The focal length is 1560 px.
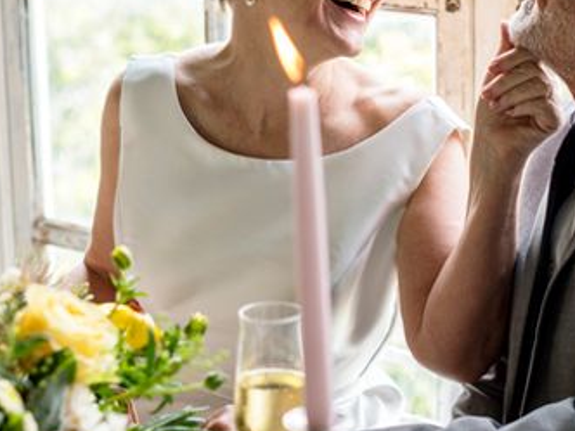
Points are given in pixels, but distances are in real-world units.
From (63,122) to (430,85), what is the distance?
2.81 feet

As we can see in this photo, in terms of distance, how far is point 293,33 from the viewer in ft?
6.92

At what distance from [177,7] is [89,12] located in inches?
8.7

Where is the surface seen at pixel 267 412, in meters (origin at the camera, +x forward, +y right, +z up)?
(1.24, -0.02, -0.16)

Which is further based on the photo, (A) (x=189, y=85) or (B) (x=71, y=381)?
(A) (x=189, y=85)

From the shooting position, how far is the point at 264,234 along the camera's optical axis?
2167 millimetres

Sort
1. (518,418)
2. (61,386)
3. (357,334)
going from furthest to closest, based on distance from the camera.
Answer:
(357,334) > (518,418) > (61,386)

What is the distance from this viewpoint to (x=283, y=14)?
2108 mm

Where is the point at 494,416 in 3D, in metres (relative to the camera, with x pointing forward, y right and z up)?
(1.92, 0.25, -0.25)

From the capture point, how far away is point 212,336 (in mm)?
2177

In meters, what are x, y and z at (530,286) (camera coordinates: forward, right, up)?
(1.83, 0.28, -0.08)

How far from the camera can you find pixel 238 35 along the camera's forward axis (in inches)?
87.8

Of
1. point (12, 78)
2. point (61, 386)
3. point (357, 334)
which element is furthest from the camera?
point (12, 78)

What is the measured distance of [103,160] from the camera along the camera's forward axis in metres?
2.32

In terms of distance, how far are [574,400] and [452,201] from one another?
0.53 metres

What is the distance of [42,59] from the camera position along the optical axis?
2.97 m

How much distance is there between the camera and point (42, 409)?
45.5 inches

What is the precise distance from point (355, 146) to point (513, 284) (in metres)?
0.33

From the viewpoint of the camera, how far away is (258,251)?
7.09 ft

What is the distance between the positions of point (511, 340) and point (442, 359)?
0.14 m

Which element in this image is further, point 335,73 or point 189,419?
point 335,73

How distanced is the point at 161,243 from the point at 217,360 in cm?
100

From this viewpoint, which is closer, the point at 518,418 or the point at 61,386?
the point at 61,386
